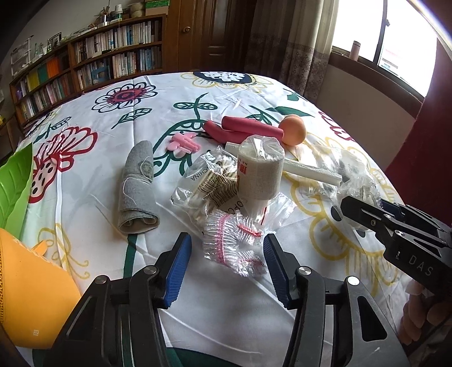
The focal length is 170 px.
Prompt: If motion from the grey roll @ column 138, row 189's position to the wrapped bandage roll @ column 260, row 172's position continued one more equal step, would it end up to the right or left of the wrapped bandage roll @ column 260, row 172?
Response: right

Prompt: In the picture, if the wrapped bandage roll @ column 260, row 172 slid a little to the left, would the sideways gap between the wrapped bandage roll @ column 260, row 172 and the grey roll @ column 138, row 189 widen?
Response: no

